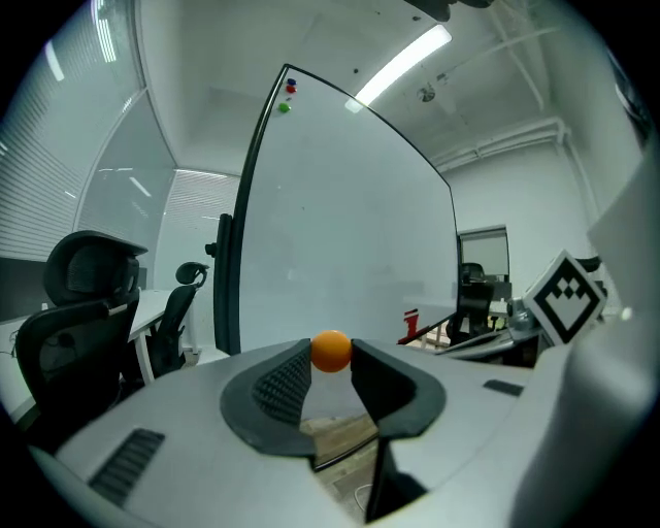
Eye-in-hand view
the small orange round magnet at (330, 350) depth	0.103 m.
spatial distance the point at (208, 196) to the point at (295, 263)	2.327 m.
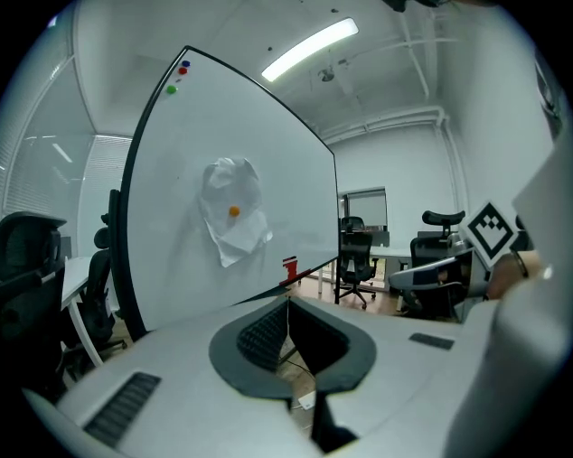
the paper at (233, 207) depth	0.379 m.
spatial distance the point at (376, 164) to the paper at (233, 207)	2.689 m.
